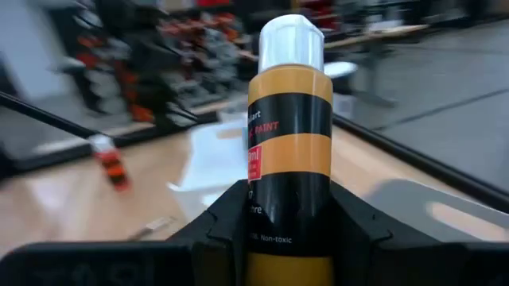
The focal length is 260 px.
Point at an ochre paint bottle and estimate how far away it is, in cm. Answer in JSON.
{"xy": [288, 150], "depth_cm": 8.3}
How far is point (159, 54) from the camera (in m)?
0.426
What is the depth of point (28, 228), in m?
0.436
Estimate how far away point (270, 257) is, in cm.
7.8
